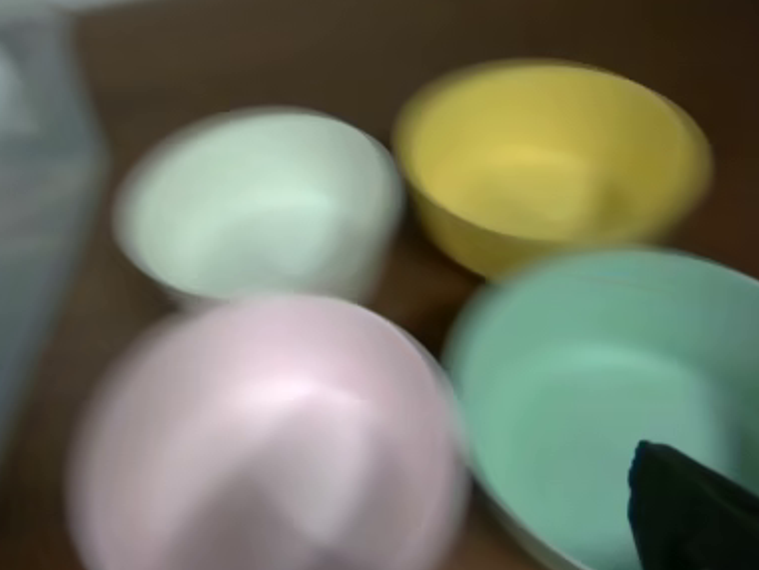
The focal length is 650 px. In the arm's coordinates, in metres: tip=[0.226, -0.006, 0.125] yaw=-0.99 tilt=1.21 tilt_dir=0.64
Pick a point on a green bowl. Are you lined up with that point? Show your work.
Green bowl: pixel (634, 347)
Where the gripper would land, going straight down: below the picture
Offset right in the picture: about 0.113 m
Offset up in the picture: about 0.105 m
Picture right, in the arm's axes = (cos(yaw), sin(yaw)) = (cos(-0.99), sin(-0.99)) = (0.549, -0.836)
Picture up, in the arm's axes = (-sin(yaw), cos(yaw)) = (0.836, 0.549)
Move = offset right * picture right + offset up * picture up = 0.113 * (0.549, -0.836) + 0.105 * (0.836, 0.549) = (0.150, -0.037) m
Target = tip + move = (0.226, -0.006) + (0.150, -0.037) = (0.376, -0.043) m
Distance to move = sqrt(0.150^2 + (-0.037)^2) = 0.154 m
Lined up (within 0.02 m)? 0.154 >= 0.02, so no
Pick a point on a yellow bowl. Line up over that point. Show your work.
Yellow bowl: pixel (558, 159)
Where the gripper would land, going straight down: below the picture
Offset right in the picture: about 0.119 m
Offset up in the picture: about 0.227 m
Picture right, in the arm's axes = (cos(yaw), sin(yaw)) = (cos(-0.99), sin(-0.99)) = (0.549, -0.836)
Picture up, in the arm's axes = (-sin(yaw), cos(yaw)) = (0.836, 0.549)
Move = offset right * picture right + offset up * picture up = 0.119 * (0.549, -0.836) + 0.227 * (0.836, 0.549) = (0.255, 0.025) m
Target = tip + move = (0.226, -0.006) + (0.255, 0.025) = (0.481, 0.019) m
Distance to move = sqrt(0.255^2 + 0.025^2) = 0.256 m
Lined up to begin with (within 0.02 m)? 0.256 >= 0.02, so no
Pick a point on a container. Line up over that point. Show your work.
Container: pixel (260, 201)
Where the gripper would land, going straight down: below the picture
Offset right in the picture: about -0.037 m
Offset up in the picture: about 0.218 m
Picture right, in the arm's axes = (cos(yaw), sin(yaw)) = (cos(-0.99), sin(-0.99)) = (0.549, -0.836)
Picture up, in the arm's axes = (-sin(yaw), cos(yaw)) = (0.836, 0.549)
Move = offset right * picture right + offset up * picture up = -0.037 * (0.549, -0.836) + 0.218 * (0.836, 0.549) = (0.162, 0.151) m
Target = tip + move = (0.226, -0.006) + (0.162, 0.151) = (0.388, 0.145) m
Distance to move = sqrt(0.162^2 + 0.151^2) = 0.221 m
Lined up to begin with (within 0.02 m)? 0.221 >= 0.02, so no
